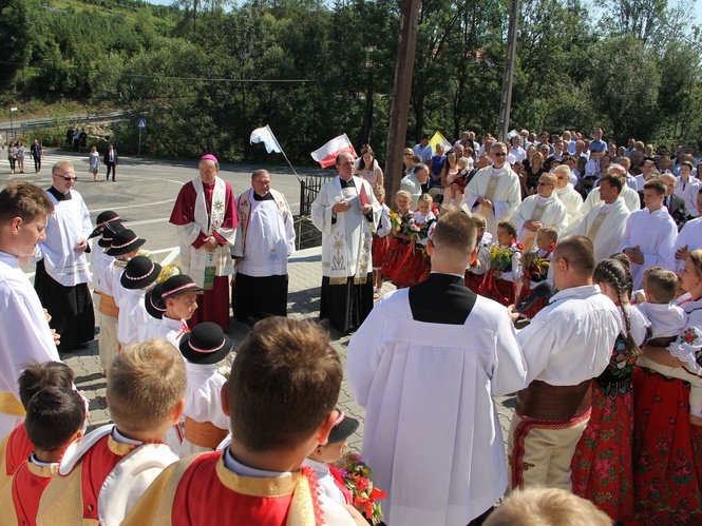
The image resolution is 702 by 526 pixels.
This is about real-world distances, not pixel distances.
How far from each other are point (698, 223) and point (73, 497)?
6946mm

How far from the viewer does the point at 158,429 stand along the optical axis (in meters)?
2.38

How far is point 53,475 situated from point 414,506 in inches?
65.1

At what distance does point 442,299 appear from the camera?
2.97 m

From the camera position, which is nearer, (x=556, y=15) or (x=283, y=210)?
(x=283, y=210)

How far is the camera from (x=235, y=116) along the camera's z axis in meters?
39.5

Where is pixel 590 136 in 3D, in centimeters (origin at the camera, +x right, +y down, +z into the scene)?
(1343, -710, 3523)

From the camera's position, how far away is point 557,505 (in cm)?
145

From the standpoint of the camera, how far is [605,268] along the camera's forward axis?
395cm

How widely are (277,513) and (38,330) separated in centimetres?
230

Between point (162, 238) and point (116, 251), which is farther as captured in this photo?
point (162, 238)

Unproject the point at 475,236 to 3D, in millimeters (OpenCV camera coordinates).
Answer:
(623, -132, 3131)

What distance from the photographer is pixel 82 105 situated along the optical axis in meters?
58.6

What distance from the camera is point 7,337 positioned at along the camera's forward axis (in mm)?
3292

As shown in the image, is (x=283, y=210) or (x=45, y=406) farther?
(x=283, y=210)

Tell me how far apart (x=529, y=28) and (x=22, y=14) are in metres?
45.2

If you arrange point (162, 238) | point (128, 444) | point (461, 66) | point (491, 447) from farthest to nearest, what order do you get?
1. point (461, 66)
2. point (162, 238)
3. point (491, 447)
4. point (128, 444)

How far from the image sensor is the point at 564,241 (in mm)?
3625

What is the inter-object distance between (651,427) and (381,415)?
85.3 inches

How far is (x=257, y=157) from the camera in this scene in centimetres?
4044

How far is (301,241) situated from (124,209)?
8.32 metres

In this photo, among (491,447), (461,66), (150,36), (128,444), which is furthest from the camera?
(150,36)

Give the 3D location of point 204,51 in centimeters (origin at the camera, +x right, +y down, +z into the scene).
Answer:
(-965, -1395, 4077)
